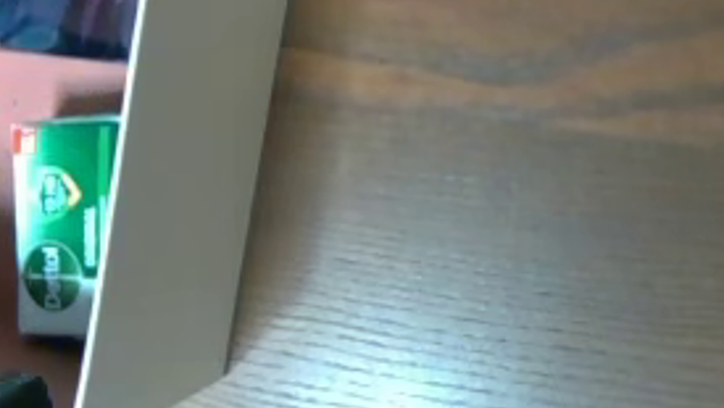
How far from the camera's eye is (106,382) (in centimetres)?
28.8

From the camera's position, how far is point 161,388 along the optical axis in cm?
32.2

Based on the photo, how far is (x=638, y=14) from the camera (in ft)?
0.956

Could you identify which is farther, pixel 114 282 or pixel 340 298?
pixel 340 298

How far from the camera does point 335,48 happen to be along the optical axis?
13.19 inches

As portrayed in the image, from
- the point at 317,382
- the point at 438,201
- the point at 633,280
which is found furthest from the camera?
the point at 317,382

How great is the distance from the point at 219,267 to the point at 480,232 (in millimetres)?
101

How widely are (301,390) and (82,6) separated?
169 mm

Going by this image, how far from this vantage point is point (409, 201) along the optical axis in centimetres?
33.0

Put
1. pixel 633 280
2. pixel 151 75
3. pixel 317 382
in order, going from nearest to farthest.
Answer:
pixel 151 75
pixel 633 280
pixel 317 382

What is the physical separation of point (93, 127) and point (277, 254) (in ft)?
0.286

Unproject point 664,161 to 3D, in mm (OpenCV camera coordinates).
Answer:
(108, -15, 293)

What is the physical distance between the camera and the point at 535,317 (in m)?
0.316

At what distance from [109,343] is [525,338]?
14.5 cm

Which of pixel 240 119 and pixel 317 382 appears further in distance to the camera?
pixel 317 382

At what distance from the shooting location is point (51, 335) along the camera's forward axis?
1.184ft

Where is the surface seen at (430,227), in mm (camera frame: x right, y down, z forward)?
(27, 9, 328)

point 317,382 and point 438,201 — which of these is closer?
point 438,201

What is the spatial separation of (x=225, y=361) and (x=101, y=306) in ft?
0.330

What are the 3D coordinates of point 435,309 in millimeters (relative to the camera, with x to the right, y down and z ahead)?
(29, 40, 331)

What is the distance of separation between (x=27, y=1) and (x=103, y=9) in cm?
3.9

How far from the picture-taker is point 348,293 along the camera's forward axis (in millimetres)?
343

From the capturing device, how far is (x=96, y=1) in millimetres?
321
